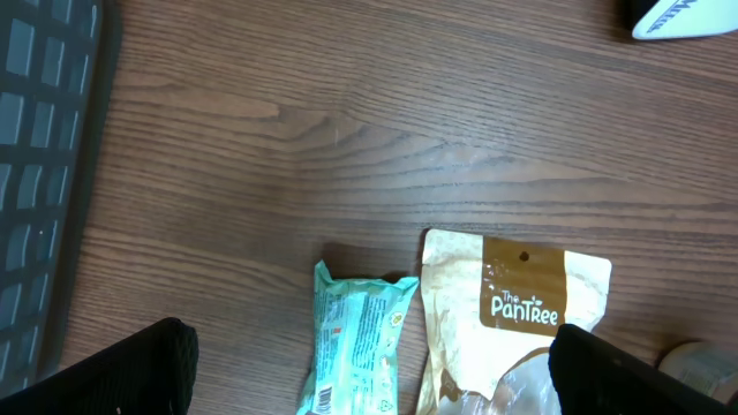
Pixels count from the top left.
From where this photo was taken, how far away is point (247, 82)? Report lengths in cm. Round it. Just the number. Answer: 29
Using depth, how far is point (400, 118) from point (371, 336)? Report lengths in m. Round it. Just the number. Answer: 0.16
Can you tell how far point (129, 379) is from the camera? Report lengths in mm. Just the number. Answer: 73
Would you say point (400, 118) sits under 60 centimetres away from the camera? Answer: yes
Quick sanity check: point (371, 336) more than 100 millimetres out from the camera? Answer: yes
